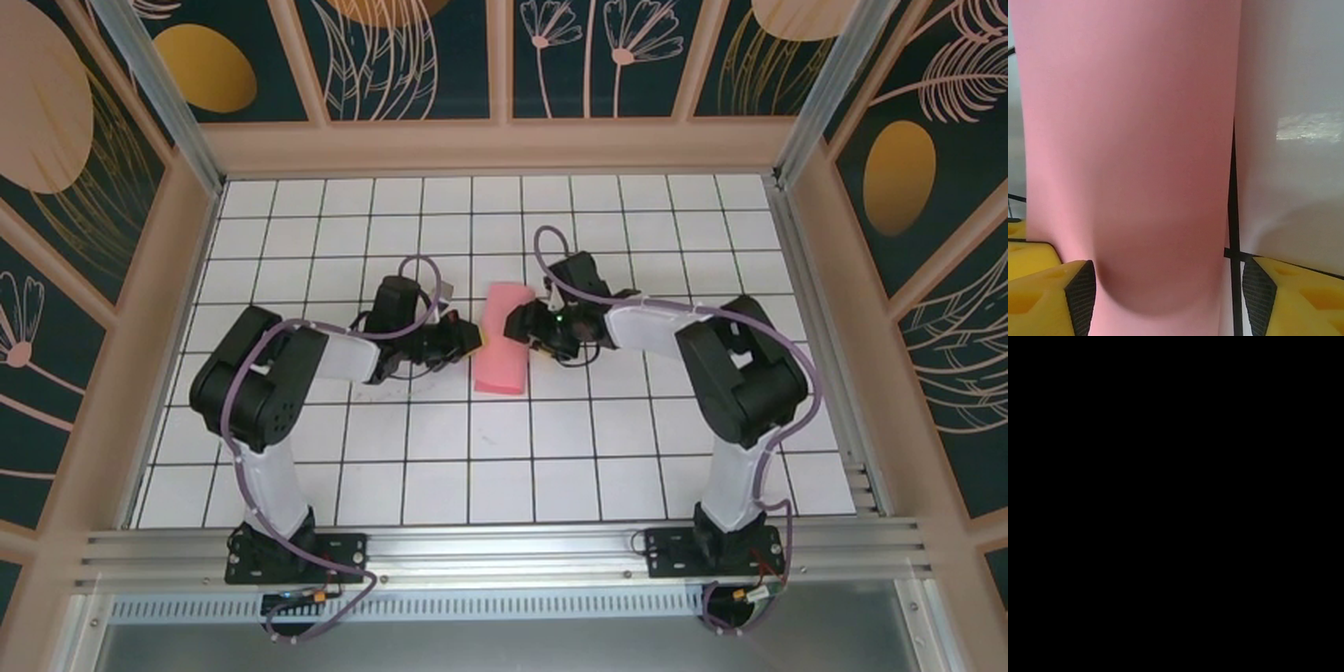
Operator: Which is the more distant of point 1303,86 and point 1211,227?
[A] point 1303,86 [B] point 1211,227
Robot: B
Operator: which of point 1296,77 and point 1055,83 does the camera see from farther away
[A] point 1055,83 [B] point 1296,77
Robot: A
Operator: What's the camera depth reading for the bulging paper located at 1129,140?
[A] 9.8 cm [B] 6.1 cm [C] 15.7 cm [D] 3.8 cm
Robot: A
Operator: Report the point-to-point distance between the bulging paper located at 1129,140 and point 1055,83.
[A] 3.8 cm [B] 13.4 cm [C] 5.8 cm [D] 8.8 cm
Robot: A
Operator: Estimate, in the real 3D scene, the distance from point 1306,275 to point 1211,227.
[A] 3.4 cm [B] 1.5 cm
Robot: A
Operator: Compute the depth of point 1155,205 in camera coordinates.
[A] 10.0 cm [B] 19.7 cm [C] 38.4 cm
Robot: A
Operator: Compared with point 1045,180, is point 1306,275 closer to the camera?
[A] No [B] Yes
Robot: B
